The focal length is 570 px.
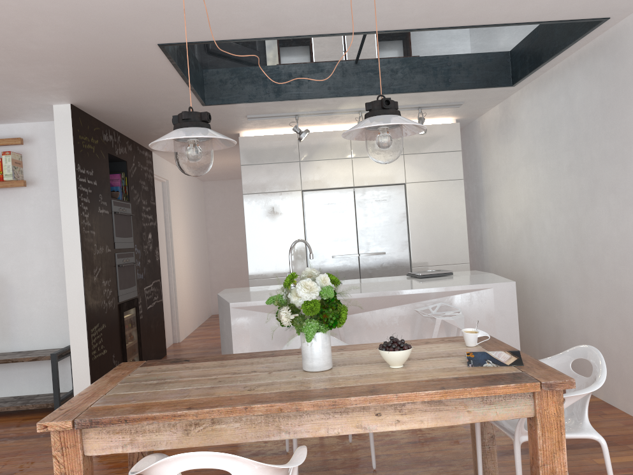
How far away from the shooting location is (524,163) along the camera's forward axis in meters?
5.11

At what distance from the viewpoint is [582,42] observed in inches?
152

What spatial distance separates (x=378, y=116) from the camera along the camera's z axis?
2389 millimetres

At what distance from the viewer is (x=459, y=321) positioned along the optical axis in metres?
3.85

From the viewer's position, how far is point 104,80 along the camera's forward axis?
3970mm

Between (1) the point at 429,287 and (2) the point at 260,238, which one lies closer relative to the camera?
(1) the point at 429,287

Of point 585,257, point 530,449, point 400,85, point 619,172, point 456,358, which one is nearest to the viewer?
point 530,449

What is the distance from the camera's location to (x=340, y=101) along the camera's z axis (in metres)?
5.07

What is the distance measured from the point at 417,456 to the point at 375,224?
3.17m

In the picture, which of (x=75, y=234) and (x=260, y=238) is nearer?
(x=75, y=234)

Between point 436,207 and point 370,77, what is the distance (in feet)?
6.03

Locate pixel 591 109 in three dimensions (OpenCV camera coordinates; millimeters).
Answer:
(1902, -887, 3901)

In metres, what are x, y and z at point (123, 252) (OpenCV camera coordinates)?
(-1.90, 0.14, 5.56)

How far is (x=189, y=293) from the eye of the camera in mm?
8618

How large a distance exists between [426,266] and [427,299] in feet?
6.33

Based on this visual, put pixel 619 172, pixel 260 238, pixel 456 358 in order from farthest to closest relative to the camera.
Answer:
pixel 260 238 > pixel 619 172 > pixel 456 358

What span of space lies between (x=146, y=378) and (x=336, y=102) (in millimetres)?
3300

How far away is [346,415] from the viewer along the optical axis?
80.3 inches

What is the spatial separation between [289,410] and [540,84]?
3810mm

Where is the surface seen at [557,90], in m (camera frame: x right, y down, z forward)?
(1.87, -1.14, 4.38)

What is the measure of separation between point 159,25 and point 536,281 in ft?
12.3

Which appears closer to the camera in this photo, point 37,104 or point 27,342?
point 37,104

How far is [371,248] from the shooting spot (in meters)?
6.11
